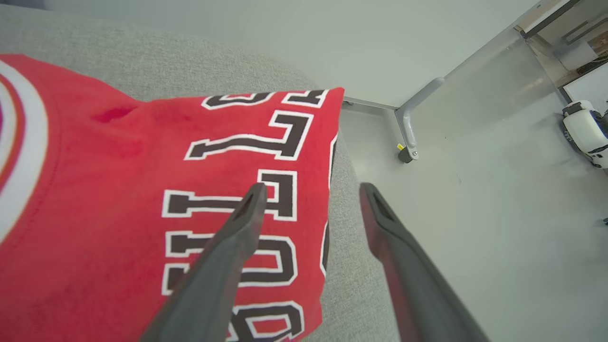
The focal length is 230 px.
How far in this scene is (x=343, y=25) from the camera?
492mm

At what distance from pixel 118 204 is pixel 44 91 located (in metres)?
0.075

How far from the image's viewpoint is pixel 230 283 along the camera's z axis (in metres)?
0.069

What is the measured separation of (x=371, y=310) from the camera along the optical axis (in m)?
0.193

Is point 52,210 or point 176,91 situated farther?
point 176,91

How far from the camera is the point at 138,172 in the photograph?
11.2 cm

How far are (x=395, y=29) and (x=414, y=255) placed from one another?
0.588 metres

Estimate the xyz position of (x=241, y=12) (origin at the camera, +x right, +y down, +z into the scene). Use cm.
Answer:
(-11.7, -29.4, 43.3)

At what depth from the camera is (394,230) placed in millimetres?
80

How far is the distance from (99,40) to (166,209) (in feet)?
0.517

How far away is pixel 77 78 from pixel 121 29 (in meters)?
0.088

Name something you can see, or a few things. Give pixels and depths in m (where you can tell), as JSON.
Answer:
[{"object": "red jersey", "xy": [118, 199], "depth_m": 0.102}, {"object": "white machine", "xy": [586, 133]}, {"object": "metal leg", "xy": [407, 128]}]

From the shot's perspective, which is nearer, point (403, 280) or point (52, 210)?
point (403, 280)

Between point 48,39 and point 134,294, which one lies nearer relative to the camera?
point 134,294

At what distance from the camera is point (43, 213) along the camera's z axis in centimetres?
8.9

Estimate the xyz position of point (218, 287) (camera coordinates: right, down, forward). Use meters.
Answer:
(-0.023, 0.032, 0.063)

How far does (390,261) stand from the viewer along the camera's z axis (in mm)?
73

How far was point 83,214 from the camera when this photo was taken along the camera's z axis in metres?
0.094
